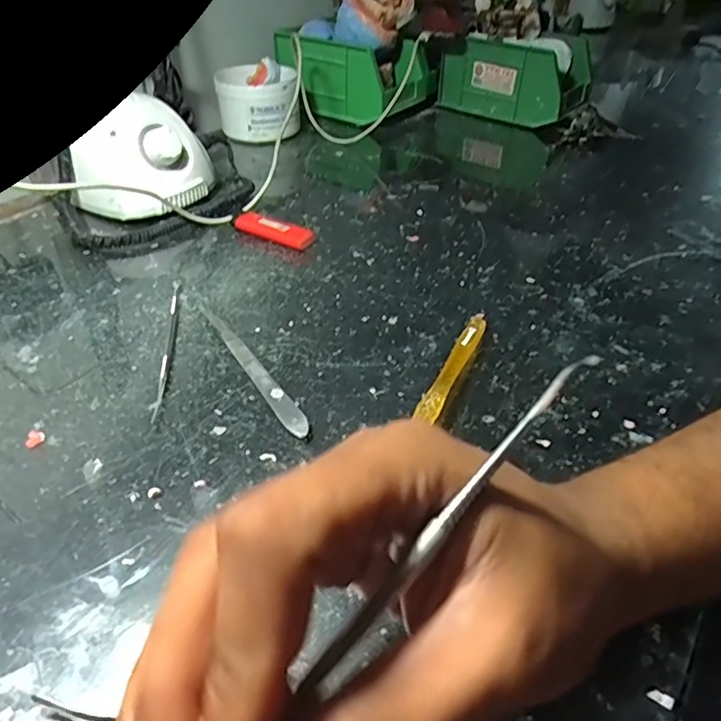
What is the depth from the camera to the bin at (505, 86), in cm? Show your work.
Opposite edges: (439, 79), (591, 82)
Actual span across the view ≈ 19.9 cm
Apparent span = √((591 − 439)² + (82 − 79)²) = 152 px
Focal length ≈ 560 px
Distance = focal length × actual span / apparent span = 560 × 19.9 / 152 = 73.3 cm
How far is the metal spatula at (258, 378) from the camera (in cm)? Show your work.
Opposite edges: (200, 305), (306, 438)
Actual span across the view ≈ 10.3 cm
Apparent span = √((306 − 200)² + (438 − 305)²) = 170 px
Distance = focal length × actual span / apparent span = 560 × 10.3 / 170 = 33.9 cm
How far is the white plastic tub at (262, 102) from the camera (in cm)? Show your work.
Opposite edges: (218, 107), (299, 107)
Actual span across the view ≈ 9.3 cm
Apparent span = 299 − 218 = 81 px
Distance = focal length × actual span / apparent span = 560 × 9.3 / 81 = 64.3 cm
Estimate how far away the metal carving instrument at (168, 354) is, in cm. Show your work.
Opposite edges: (180, 285), (155, 423)
Actual span across the view ≈ 8.9 cm
Apparent span = √((180 − 155)² + (423 − 285)²) = 140 px
Distance = focal length × actual span / apparent span = 560 × 8.9 / 140 = 35.6 cm
